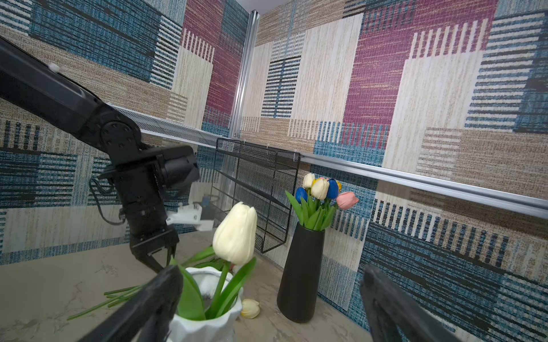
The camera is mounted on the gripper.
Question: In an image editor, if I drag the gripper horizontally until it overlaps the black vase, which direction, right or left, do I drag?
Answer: right

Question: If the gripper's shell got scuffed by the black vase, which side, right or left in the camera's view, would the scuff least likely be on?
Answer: left

